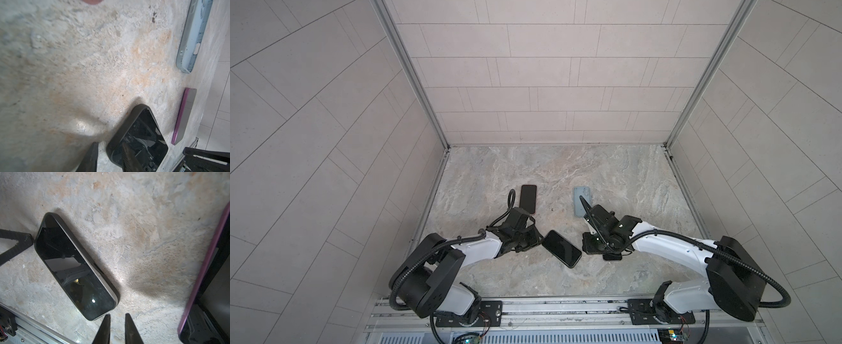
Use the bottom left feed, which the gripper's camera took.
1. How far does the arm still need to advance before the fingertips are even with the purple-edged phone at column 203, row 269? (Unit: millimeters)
18
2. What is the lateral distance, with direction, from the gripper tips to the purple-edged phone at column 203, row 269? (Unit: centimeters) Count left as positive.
-8.5
